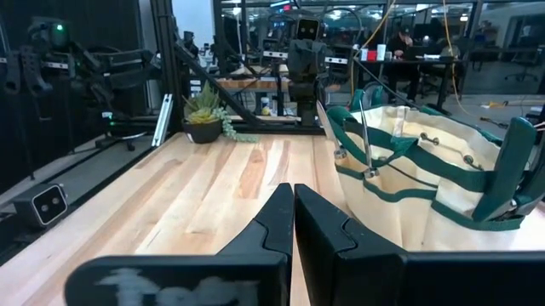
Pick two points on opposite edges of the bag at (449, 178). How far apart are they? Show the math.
True size ≈ 18.2 cm
Edges: (339, 178), (521, 178)
Size in the image = 521 - 339 = 182 px
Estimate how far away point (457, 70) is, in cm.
434.9
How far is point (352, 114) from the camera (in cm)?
35.7
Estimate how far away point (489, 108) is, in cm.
419.5
